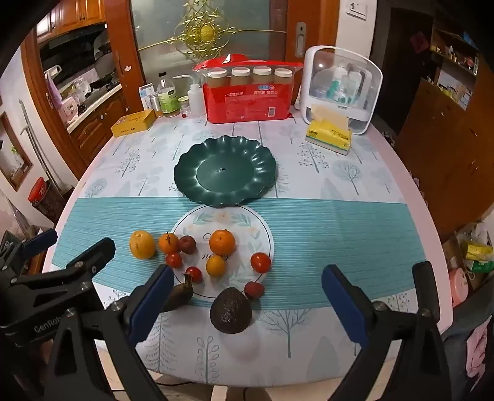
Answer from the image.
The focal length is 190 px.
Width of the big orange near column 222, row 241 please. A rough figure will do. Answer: From the image, the width of the big orange near column 222, row 241 is estimated at 45mm.
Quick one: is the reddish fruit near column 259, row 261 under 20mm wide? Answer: Nope.
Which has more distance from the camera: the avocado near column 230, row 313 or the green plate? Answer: Between the green plate and the avocado near column 230, row 313, the one lying at greater depth is the green plate.
